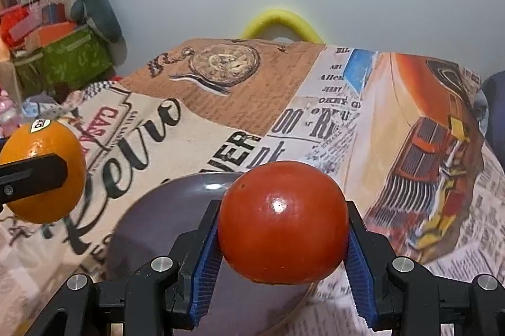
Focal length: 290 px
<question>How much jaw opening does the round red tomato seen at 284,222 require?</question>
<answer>Approximately 0.05 metres.</answer>
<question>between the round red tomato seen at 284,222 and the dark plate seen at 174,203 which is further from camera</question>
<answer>The dark plate lies farther out.</answer>
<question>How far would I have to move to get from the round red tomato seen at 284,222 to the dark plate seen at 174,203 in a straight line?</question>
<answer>Estimated: 0.23 metres.</answer>
